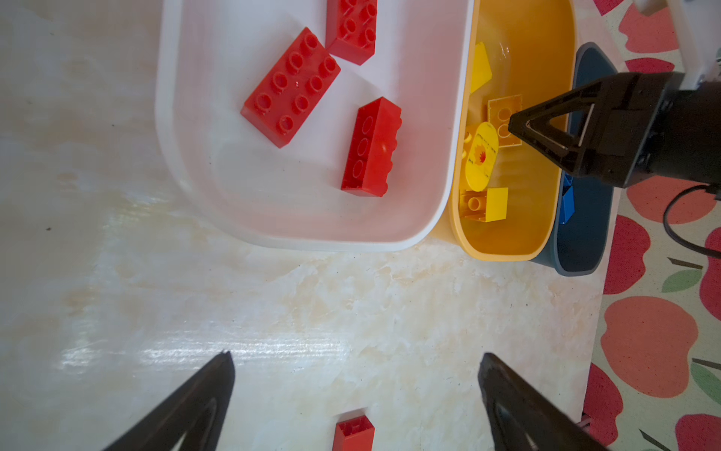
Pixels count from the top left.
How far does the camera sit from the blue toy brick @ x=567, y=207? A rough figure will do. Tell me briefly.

I'd estimate 0.35 m.

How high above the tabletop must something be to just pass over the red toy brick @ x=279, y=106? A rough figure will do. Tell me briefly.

It reaches 0.03 m.

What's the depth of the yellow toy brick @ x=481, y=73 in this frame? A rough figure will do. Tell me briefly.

It's 0.23 m away.

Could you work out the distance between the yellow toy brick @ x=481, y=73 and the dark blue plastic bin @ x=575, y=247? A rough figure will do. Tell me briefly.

They're about 0.29 m apart.

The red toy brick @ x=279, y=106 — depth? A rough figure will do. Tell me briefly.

Maybe 0.16 m.

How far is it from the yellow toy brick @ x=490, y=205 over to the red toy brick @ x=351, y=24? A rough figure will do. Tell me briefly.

Looks like 0.19 m.

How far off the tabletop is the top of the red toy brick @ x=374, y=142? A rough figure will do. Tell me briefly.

It reaches 0.03 m.

